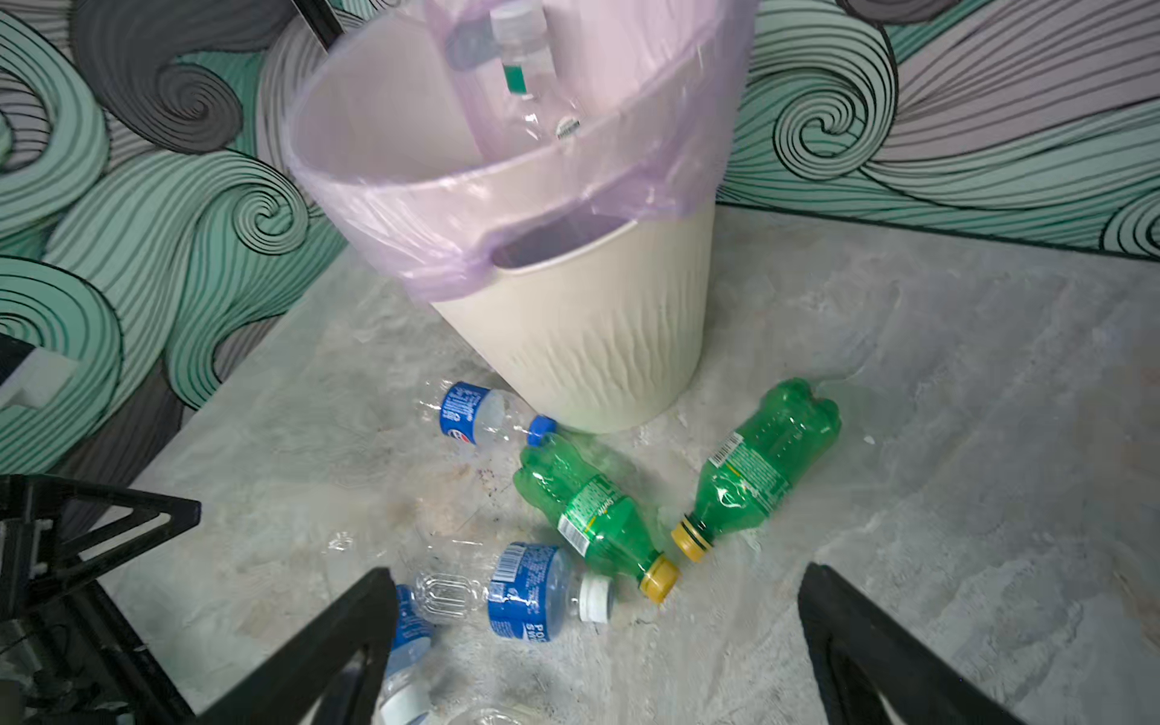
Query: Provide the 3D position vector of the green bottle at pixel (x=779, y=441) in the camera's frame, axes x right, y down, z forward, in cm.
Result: [14.1, 6.2, 31.6]
